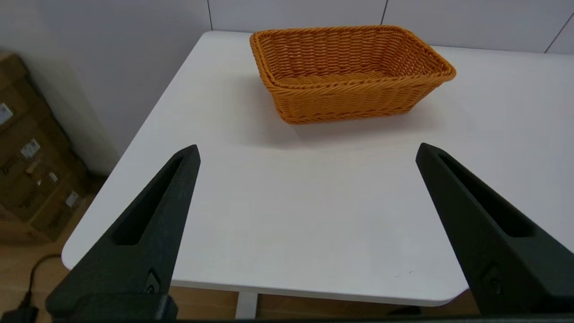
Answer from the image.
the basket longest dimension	0.296 metres
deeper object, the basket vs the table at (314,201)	the basket
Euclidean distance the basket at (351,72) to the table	0.333 metres
